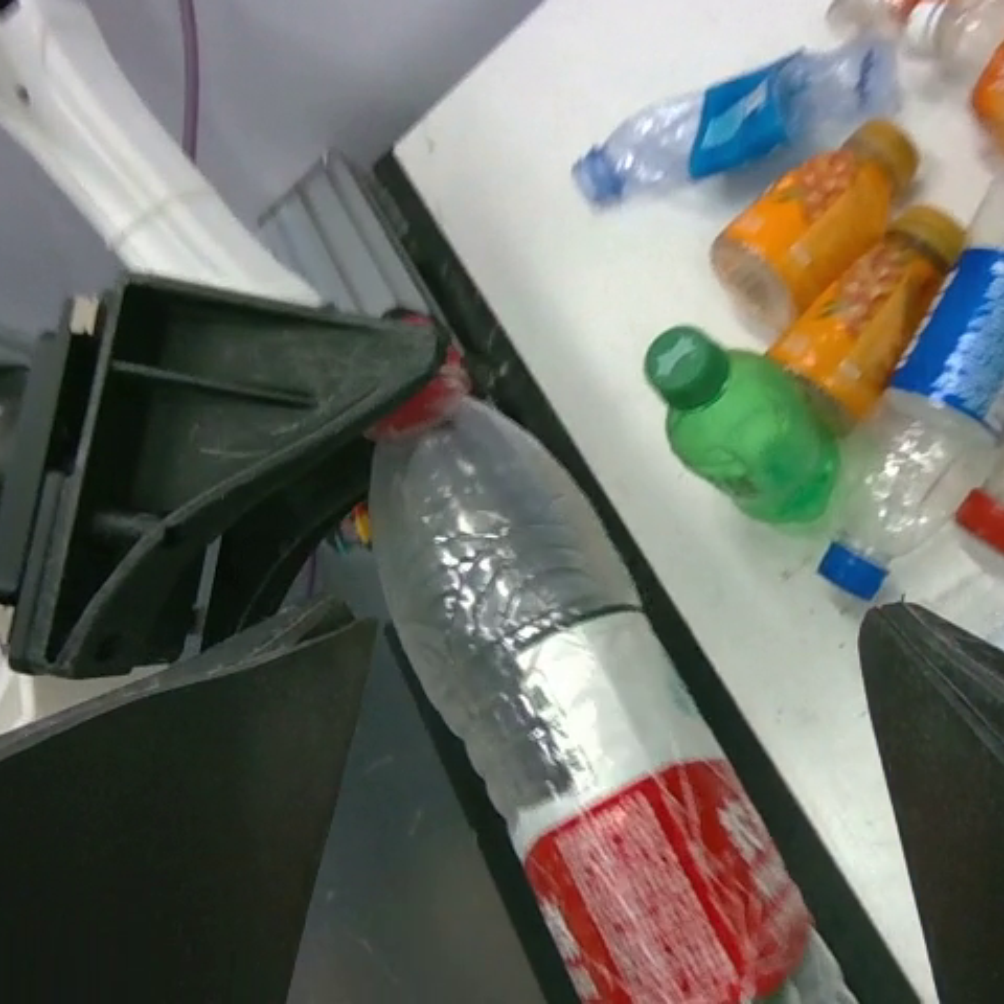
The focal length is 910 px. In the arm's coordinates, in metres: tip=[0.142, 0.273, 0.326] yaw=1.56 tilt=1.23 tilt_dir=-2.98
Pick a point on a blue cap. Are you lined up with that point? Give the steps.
Blue cap: at (854, 574)
Going straight down, the gripper lands at: (925, 732)
Offset right in the image ≈ -0.020 m
Offset up in the image ≈ 0.070 m
Image right, in the arm's axes = (cos(yaw), sin(yaw)) = (cos(1.56), sin(1.56)) = (0.011, 1.000)
Image up, in the arm's axes = (-sin(yaw), cos(yaw)) = (-1.000, 0.011)
Move = offset right × image right + offset up × image up = -0.020 × (0.011, 1.000) + 0.070 × (-1.000, 0.011) = (-0.070, -0.019) m
New position = tip + move = (0.142, 0.273) + (-0.070, -0.019) = (0.072, 0.254) m
Length of the move = √((-0.070)² + (-0.019)²) = 0.073 m
Lined up (within 0.02 m)? 0.073 ≥ 0.02, so no
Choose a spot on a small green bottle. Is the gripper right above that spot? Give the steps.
Small green bottle: at (749, 438)
Going straight down, the gripper lands at: (925, 732)
Offset right in the image ≈ -0.043 m
Offset up in the image ≈ 0.115 m
Image right, in the arm's axes = (cos(yaw), sin(yaw)) = (cos(1.56), sin(1.56)) = (0.011, 1.000)
Image up, in the arm's axes = (-sin(yaw), cos(yaw)) = (-1.000, 0.011)
Move = offset right × image right + offset up × image up = -0.043 × (0.011, 1.000) + 0.115 × (-1.000, 0.011) = (-0.115, -0.042) m
New position = tip + move = (0.142, 0.273) + (-0.115, -0.042) = (0.027, 0.231) m
Length of the move = √((-0.115)² + (-0.042)²) = 0.122 m
Lined up (within 0.02 m)? 0.122 ≥ 0.02, so no
